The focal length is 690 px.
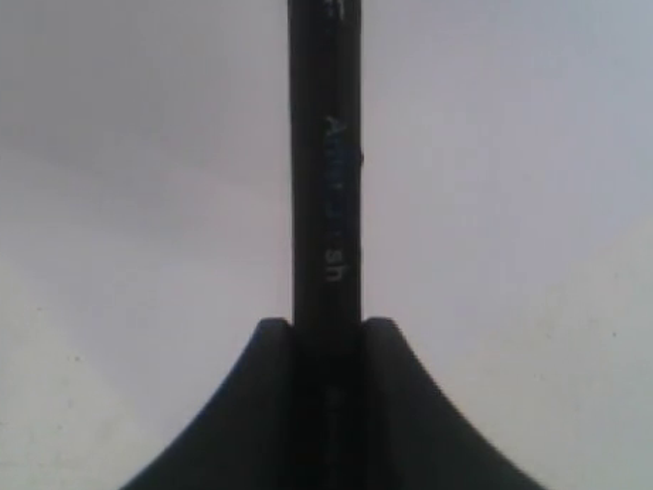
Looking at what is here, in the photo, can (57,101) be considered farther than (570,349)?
No

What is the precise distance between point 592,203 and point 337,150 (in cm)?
10.9

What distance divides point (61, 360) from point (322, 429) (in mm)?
73

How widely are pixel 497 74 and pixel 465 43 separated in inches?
0.46

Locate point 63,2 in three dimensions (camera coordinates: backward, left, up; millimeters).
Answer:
(-139, 54, 50)

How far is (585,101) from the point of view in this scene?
0.582 feet

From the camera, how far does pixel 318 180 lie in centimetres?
10.0

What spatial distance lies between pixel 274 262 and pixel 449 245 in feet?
0.147

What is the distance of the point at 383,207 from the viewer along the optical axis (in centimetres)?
16.7

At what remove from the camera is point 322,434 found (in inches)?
4.21

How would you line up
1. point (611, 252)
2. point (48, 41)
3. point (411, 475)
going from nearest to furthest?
point (411, 475)
point (48, 41)
point (611, 252)

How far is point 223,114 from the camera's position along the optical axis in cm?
15.2

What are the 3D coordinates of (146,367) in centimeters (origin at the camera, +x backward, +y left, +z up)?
(-15.9, 4.0, -2.7)

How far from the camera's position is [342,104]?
0.097m

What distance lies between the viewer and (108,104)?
14.5 cm

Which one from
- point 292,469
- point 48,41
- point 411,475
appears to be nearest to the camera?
point 411,475

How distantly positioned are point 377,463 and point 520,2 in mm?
121

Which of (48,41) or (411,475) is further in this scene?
(48,41)

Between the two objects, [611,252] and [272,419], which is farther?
[611,252]

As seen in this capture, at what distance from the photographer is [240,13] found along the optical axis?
0.490ft

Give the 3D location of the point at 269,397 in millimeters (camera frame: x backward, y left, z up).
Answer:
(-92, 7, -19)

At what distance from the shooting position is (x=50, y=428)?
15.5cm

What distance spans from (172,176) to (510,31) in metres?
0.089
